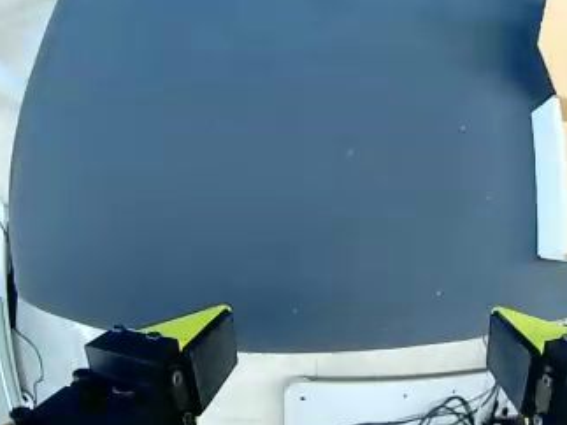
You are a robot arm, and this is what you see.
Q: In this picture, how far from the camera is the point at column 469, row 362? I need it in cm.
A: approximately 95.0 cm
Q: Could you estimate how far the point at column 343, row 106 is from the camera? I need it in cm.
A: approximately 29.8 cm
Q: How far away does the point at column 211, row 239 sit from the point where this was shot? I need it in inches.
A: approximately 11.6 in
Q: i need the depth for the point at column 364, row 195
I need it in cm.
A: approximately 28.9 cm
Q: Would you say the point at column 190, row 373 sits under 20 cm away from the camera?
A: yes
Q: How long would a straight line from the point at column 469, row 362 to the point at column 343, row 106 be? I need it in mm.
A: approximately 985 mm
